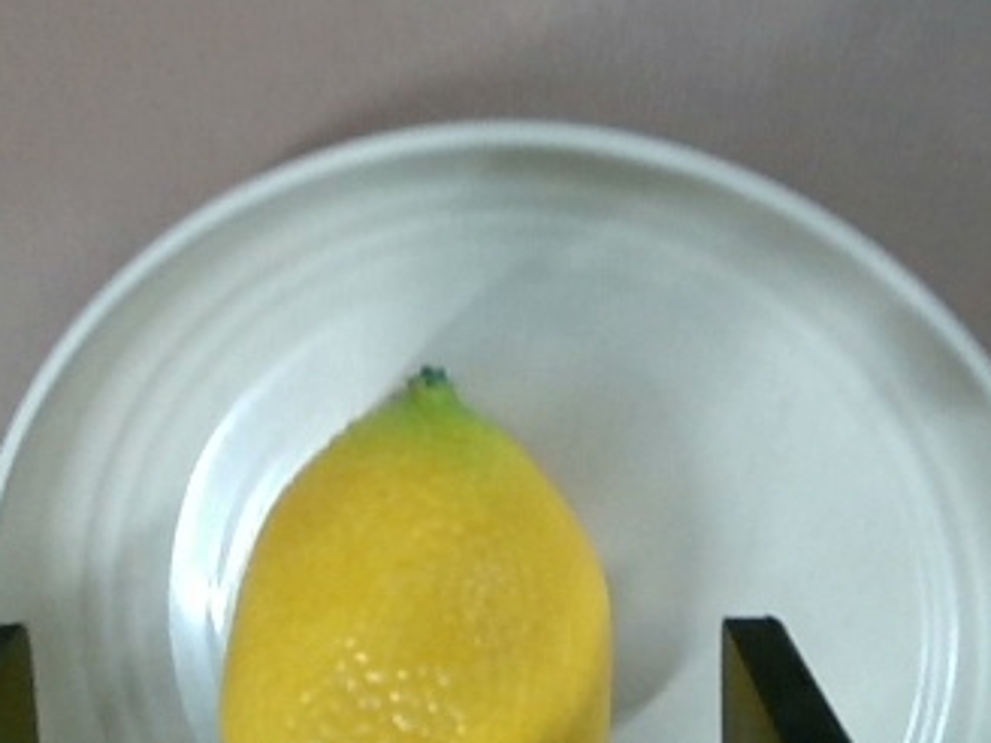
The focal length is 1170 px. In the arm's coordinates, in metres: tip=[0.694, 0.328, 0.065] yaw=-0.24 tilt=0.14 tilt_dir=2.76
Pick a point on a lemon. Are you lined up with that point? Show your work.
Lemon: at (421, 638)
Where the gripper would land: (396, 602)
Offset right in the image ~ 0.004 m
Offset up in the image ~ -0.005 m
Image right, in the arm's axes = (cos(yaw), sin(yaw)) = (cos(-0.24), sin(-0.24)) = (0.971, -0.238)
Image up, in the arm's axes = (-sin(yaw), cos(yaw)) = (0.238, 0.971)
Move = offset right * image right + offset up * image up = 0.004 * (0.971, -0.238) + (-0.005) * (0.238, 0.971) = (0.003, -0.006) m
Goal = tip + move = (0.694, 0.328) + (0.003, -0.006) = (0.697, 0.322) m
Distance to move = sqrt(0.003**2 + (-0.006)**2) = 0.007 m
Lined up (within 0.02 m)? 0.007 < 0.02, so yes
